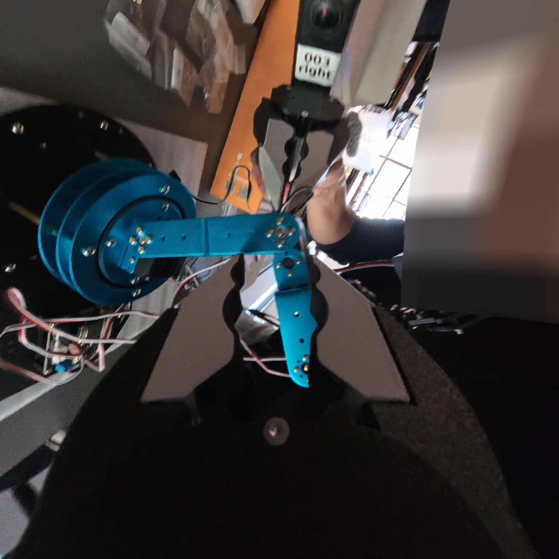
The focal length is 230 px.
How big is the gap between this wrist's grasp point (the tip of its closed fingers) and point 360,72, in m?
0.617

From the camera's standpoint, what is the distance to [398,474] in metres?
0.045

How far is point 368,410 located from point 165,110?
31.1 centimetres

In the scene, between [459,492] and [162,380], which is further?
[162,380]

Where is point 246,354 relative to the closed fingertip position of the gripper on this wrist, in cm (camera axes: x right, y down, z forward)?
(-4.7, 12.3, 18.7)

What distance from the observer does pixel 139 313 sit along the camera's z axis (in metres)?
0.206

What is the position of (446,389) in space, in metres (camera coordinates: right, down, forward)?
(0.046, 0.030, 0.064)

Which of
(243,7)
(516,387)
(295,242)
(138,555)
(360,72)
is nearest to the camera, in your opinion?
(138,555)

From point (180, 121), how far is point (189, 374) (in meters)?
0.297

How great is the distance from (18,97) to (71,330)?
19.5cm

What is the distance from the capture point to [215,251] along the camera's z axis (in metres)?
0.158

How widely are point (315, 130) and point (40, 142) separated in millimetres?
217

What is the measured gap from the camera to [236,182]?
1.174 feet

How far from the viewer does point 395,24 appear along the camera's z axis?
1.689ft

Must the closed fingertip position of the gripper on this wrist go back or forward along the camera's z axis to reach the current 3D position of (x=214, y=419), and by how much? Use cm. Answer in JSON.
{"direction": "back", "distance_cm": 9.6}

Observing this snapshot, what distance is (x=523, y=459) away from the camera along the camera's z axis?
6.33 inches

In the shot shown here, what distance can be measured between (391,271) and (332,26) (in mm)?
260

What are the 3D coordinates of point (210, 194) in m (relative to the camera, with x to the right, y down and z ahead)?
(-0.114, -0.139, 0.385)

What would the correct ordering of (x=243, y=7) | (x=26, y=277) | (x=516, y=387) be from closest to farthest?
(x=516, y=387) → (x=26, y=277) → (x=243, y=7)

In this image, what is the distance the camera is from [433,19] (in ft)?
4.933

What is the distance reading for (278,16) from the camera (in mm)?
295

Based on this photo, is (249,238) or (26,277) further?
(26,277)

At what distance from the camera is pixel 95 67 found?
0.177 m

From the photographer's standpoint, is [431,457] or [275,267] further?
[275,267]

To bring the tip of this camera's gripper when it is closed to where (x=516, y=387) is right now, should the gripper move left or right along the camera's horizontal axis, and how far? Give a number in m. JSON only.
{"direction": "right", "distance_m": 0.168}

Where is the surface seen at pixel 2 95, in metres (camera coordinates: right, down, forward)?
(-0.168, -0.112, 0.143)

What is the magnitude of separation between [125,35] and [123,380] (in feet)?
0.848
